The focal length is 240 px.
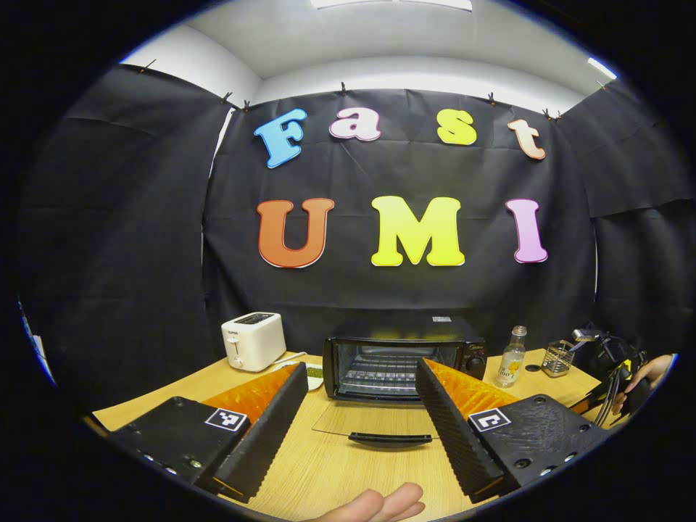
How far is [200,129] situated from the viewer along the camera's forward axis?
2.391 feet

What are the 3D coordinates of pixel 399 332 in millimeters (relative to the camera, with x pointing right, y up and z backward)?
(111, -179, -479)

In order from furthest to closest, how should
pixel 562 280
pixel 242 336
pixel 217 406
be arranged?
pixel 562 280
pixel 242 336
pixel 217 406

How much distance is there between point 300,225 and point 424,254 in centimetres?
48.9

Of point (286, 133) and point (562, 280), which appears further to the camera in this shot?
point (286, 133)

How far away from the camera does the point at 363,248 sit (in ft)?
2.747

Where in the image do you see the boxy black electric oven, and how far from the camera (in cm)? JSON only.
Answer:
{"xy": [404, 355], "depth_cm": 63.3}

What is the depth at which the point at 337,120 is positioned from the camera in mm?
900

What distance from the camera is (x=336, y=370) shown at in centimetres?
46.5

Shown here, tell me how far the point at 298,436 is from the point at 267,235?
2.602 feet

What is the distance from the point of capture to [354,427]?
1.185ft

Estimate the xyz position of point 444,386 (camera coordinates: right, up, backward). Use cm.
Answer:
(5.0, -7.7, -9.9)

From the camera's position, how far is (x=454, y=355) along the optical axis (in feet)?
1.326

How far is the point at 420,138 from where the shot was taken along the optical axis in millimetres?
835

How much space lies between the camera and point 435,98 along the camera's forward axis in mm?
826

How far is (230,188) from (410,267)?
2.798ft

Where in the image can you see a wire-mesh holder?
(558, 358)

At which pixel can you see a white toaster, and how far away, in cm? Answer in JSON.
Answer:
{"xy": [254, 341], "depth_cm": 58.7}

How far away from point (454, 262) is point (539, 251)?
1.264 ft

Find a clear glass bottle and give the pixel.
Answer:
(511, 355)

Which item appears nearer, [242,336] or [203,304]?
[242,336]
